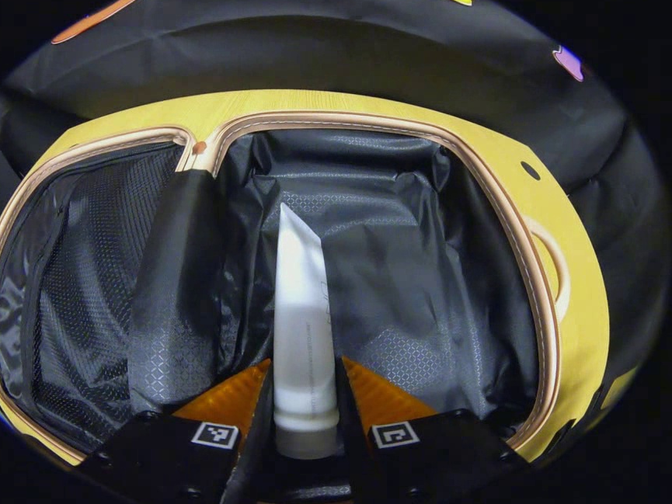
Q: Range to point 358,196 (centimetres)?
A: 21.1
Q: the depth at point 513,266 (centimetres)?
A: 14.8
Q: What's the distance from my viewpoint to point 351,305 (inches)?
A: 6.9
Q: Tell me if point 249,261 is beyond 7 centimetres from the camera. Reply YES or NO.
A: YES
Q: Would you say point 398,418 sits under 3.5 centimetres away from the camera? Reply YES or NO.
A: NO
